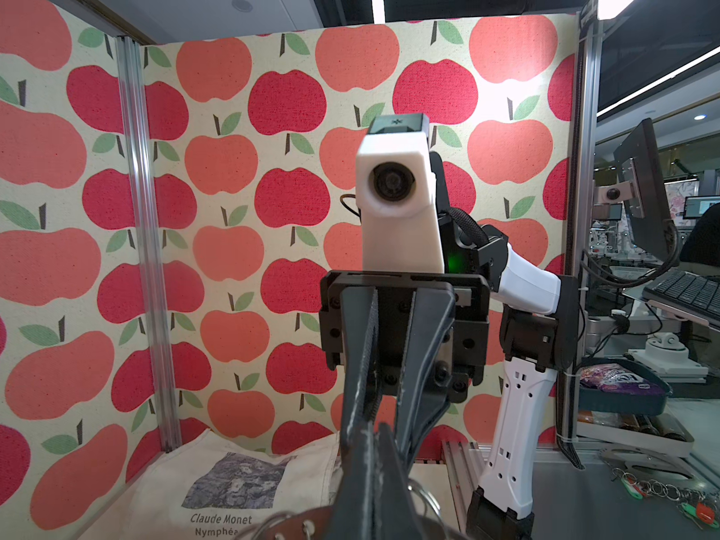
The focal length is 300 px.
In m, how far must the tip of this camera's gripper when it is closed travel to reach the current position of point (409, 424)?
0.024

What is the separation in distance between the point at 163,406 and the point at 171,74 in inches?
30.78

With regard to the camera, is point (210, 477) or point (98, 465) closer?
point (210, 477)

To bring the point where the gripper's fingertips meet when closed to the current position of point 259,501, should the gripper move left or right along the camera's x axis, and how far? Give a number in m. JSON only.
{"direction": "left", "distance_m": 0.177}

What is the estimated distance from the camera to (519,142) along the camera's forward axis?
65.7 cm

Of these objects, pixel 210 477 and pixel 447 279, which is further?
pixel 210 477

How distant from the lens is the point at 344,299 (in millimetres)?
167

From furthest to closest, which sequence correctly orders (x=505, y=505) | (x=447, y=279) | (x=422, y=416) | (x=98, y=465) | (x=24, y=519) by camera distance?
(x=98, y=465)
(x=24, y=519)
(x=505, y=505)
(x=447, y=279)
(x=422, y=416)

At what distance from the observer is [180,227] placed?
78.9 cm

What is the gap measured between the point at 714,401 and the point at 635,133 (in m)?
1.076

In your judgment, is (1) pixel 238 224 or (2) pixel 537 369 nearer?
(2) pixel 537 369

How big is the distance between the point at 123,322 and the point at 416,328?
84.0 centimetres

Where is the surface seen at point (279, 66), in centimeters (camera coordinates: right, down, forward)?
(-18.4, -43.9, 69.6)

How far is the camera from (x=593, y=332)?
669 mm

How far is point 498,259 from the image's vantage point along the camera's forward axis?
0.291m

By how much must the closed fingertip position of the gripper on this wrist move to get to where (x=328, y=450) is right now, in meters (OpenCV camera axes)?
(-0.070, 0.310, 0.562)

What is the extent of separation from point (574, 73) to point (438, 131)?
1.004 feet

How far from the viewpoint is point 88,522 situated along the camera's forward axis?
25.69 inches

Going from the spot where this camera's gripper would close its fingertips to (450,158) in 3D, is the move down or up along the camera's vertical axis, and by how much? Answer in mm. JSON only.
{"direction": "up", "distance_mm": 289}

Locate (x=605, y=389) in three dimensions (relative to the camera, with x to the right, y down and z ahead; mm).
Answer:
(598, 272, 714)

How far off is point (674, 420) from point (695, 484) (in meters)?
0.168

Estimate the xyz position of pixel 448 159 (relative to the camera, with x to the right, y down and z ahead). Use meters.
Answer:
(0.204, -0.238, 0.680)

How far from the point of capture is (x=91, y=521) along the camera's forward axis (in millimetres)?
656

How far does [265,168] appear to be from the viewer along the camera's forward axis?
73.5 cm

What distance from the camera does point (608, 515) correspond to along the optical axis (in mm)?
563

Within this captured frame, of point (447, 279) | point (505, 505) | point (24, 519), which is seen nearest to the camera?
point (447, 279)

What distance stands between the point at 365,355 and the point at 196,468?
67.6cm
